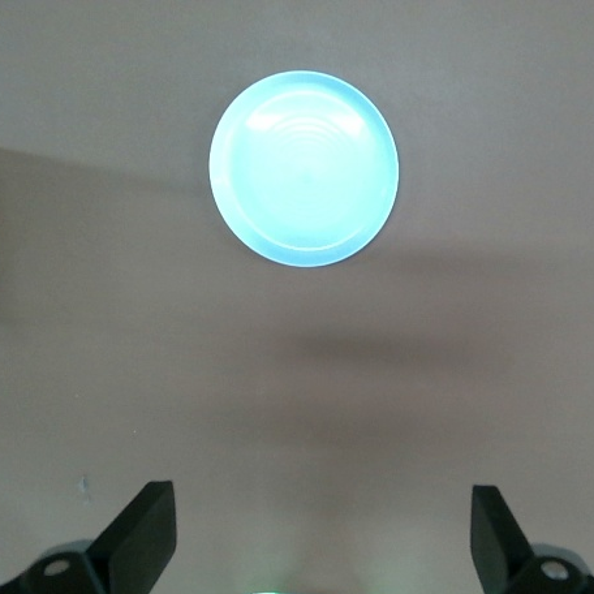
From the end effector fingertips to the plate at (x=304, y=159) it is 40.1 cm.
